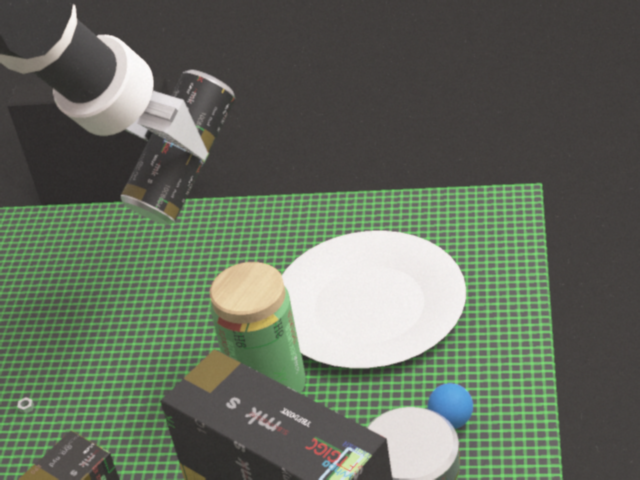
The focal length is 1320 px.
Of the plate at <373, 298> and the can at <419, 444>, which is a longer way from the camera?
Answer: the plate
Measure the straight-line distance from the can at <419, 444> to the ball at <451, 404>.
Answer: 0.05m
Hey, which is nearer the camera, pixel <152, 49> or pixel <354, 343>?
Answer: pixel <354, 343>
